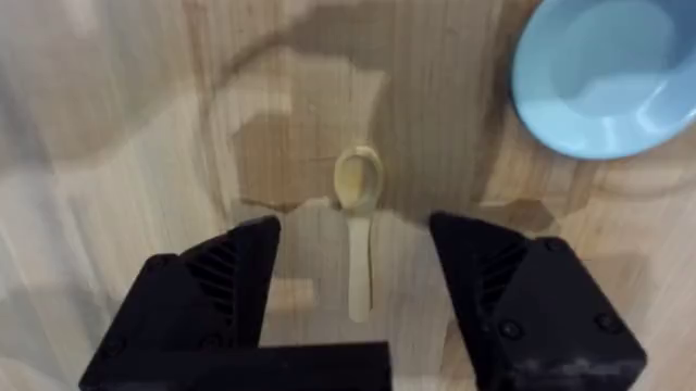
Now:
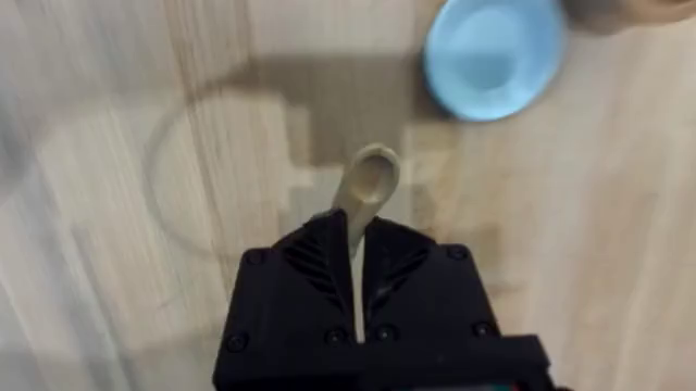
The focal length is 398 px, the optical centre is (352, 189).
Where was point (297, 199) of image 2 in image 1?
[316, 212]
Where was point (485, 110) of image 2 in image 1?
[584, 145]
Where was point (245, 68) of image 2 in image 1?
[268, 46]
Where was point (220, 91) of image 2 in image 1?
[235, 71]
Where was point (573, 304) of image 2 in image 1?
out of view
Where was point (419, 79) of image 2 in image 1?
[497, 89]
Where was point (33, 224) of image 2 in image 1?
[32, 188]
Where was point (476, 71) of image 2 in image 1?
[584, 89]
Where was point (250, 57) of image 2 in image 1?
[276, 31]
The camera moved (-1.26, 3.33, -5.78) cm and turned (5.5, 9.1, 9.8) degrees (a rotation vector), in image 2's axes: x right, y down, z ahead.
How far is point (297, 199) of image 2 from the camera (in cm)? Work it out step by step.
Match in image 1: (316, 212)
Lens distortion: small
Corrected for the turn = (316, 212) rotated by (-5.5, -9.1, -9.8) degrees = (258, 263)
Disparity in y = 263 − 199 = 64 px
Pixels from centre = 263 − 189 = 74 px
Depth = (focal length × move down − pixels from centre × move ahead) ÷ disparity = (398 × 3.33 − 74 × (-5.78)) ÷ 64 = (1325.34 − (-427.72)) ÷ 64 = 1753.06 ÷ 64 = 27.4 cm
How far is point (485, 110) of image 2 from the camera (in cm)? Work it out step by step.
Match in image 1: (584, 145)
Lens distortion: small
Corrected for the turn = (584, 145) rotated by (-5.5, -9.1, -9.8) degrees = (498, 155)
Disparity in y = 155 − 110 = 45 px
Pixels from centre = 155 − 189 = -34 px
Depth = (focal length × move down − pixels from centre × move ahead) ÷ disparity = (398 × 3.33 − (-34) × (-5.78)) ÷ 45 = (1325.34 − 196.52) ÷ 45 = 1128.82 ÷ 45 = 25.1 cm
